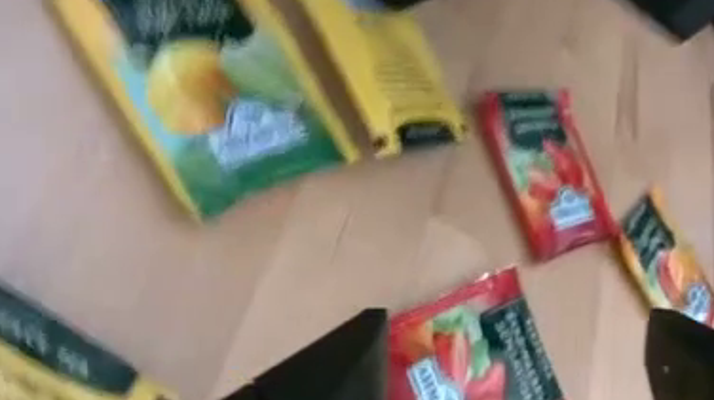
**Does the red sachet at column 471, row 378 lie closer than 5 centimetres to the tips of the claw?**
No

